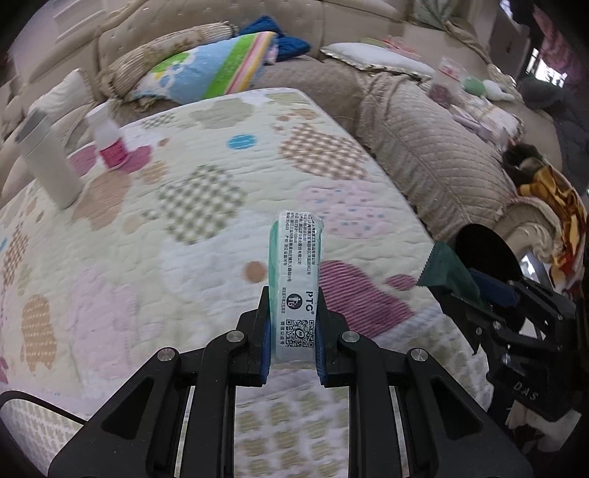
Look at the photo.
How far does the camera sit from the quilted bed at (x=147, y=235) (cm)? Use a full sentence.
The estimated depth of the quilted bed at (x=147, y=235) from the camera is 21.3cm.
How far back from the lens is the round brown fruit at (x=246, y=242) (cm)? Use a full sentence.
I can't find the round brown fruit in this picture.
